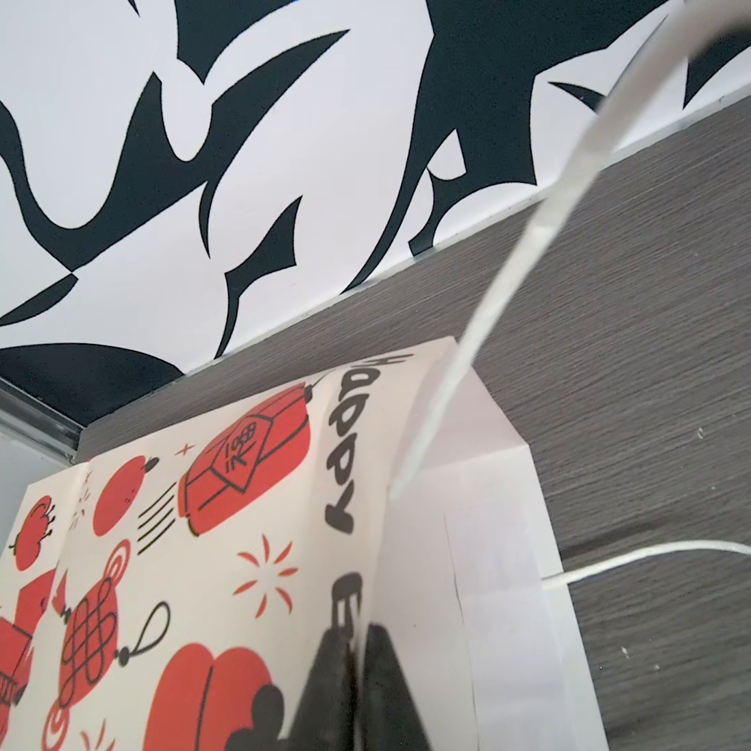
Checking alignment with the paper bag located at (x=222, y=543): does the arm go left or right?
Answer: The answer is left.
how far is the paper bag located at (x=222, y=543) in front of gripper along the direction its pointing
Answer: Approximately 4.5 centimetres.
